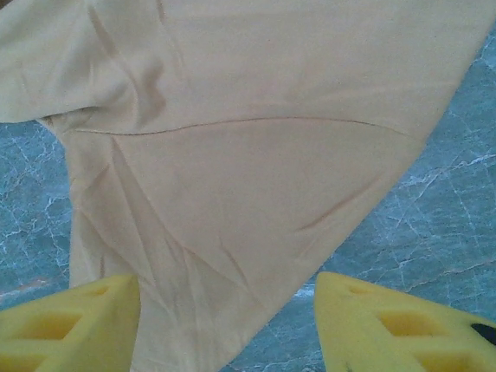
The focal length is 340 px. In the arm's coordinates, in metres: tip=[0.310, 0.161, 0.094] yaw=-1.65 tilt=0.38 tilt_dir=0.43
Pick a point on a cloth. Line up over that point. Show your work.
Cloth: pixel (239, 172)
Where the gripper would land: (255, 212)
Gap right in the picture ≈ -0.008 m
Gap up in the picture ≈ 0.019 m
Picture right, in the arm's axes = (cos(yaw), sin(yaw)) = (cos(-1.65), sin(-1.65)) = (-0.079, -0.997)
Picture up, in the arm's axes = (-sin(yaw), cos(yaw)) = (0.997, -0.079)
Move = gap right × picture right + gap up × picture up = -0.008 × (-0.079, -0.997) + 0.019 × (0.997, -0.079) = (0.020, 0.006) m
Goal = tip + move = (0.310, 0.161) + (0.020, 0.006) = (0.330, 0.167) m
Distance to move = √(0.020² + 0.006²) = 0.021 m
Already lined up (within 0.02 m)? 0.021 ≥ 0.02, so no
